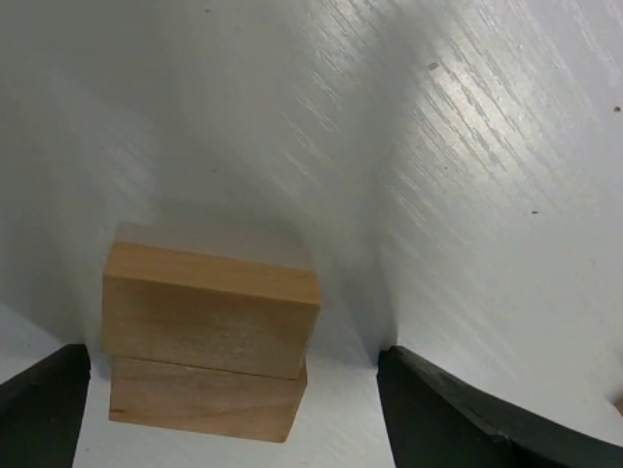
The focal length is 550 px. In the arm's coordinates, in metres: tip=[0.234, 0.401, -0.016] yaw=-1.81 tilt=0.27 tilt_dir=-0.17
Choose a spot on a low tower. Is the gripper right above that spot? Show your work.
Low tower: pixel (210, 339)
Spot straight below the gripper: (232, 353)
Gap right in the picture ~ -0.005 m
Gap up in the picture ~ 0.014 m
Picture right, in the arm's axes = (cos(yaw), sin(yaw)) = (cos(-1.81), sin(-1.81)) = (-0.237, -0.972)
Picture up, in the arm's axes = (-sin(yaw), cos(yaw)) = (0.972, -0.237)
Move = gap right * picture right + gap up * picture up = -0.005 * (-0.237, -0.972) + 0.014 * (0.972, -0.237) = (0.015, 0.002) m
Target = tip + move = (0.234, 0.401) + (0.015, 0.002) = (0.249, 0.403) m
Distance to move = sqrt(0.015**2 + 0.002**2) = 0.015 m
Lined up (within 0.02 m)? 0.015 < 0.02, so yes
